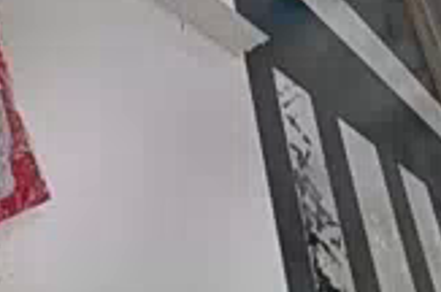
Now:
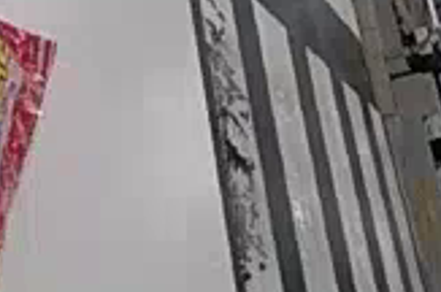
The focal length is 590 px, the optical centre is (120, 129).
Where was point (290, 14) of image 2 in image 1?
[380, 133]
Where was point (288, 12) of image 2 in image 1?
[377, 130]
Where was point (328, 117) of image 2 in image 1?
[431, 240]
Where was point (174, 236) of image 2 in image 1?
out of view
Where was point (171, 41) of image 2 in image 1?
[245, 212]
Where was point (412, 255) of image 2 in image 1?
out of view
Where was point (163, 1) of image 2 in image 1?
[236, 171]
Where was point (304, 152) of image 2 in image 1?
[405, 280]
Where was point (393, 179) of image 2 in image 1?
out of view
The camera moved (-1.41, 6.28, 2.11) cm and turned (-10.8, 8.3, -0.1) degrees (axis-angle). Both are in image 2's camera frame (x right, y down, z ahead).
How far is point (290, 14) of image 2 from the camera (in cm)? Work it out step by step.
Match in image 1: (380, 133)
Lens distortion: small
With the camera's turn undone = (380, 133) rotated by (10.8, -8.3, 0.1) degrees = (287, 23)
Parallax in y = 23 - 14 = 9 px, too small to triangulate
Depth by eye ≈ 411.1 cm
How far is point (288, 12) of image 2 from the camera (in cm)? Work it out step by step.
Match in image 1: (377, 130)
Lens distortion: small
With the camera's turn undone = (377, 130) rotated by (10.8, -8.3, 0.1) degrees = (284, 20)
Parallax in y = 20 - 12 = 8 px, too small to triangulate
Depth by eye ≈ 407.9 cm
